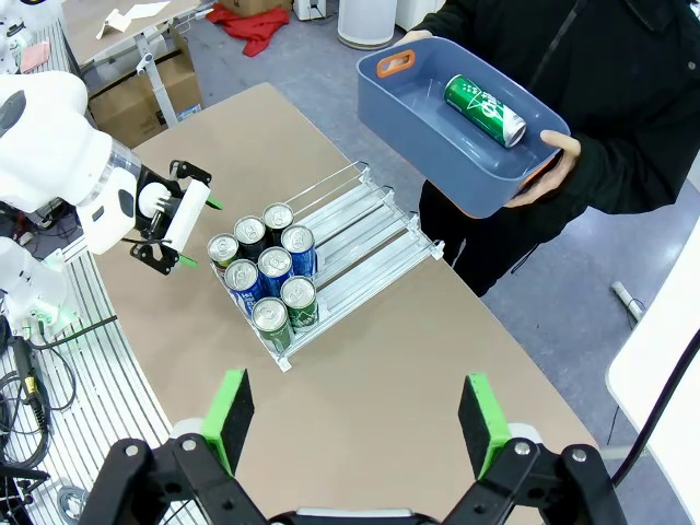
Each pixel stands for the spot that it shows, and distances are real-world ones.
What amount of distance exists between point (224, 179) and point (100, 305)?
438mm

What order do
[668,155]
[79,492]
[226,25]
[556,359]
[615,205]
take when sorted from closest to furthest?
[668,155], [615,205], [79,492], [556,359], [226,25]

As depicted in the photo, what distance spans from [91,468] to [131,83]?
6.082 feet

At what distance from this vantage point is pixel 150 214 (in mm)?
390

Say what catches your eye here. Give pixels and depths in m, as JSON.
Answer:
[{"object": "dispenser", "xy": [366, 224], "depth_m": 0.785}, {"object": "bin", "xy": [438, 142], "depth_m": 0.473}]

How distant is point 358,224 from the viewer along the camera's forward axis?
0.79 meters

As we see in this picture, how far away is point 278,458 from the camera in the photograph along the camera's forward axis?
0.59m

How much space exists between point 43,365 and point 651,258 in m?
2.83

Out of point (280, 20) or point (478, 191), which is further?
point (280, 20)

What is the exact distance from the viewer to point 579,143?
1.539 feet

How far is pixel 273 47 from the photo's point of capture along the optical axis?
239.1 centimetres

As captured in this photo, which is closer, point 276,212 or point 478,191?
point 478,191

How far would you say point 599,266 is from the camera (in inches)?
71.98

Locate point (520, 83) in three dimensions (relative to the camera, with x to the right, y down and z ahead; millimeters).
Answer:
(291, -321, 569)

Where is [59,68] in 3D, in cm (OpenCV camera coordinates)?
(-129.6, -92.1, 124.6)

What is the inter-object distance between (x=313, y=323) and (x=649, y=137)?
2.098 ft

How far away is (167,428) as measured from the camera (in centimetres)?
72.0

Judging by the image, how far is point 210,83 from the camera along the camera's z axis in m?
2.21
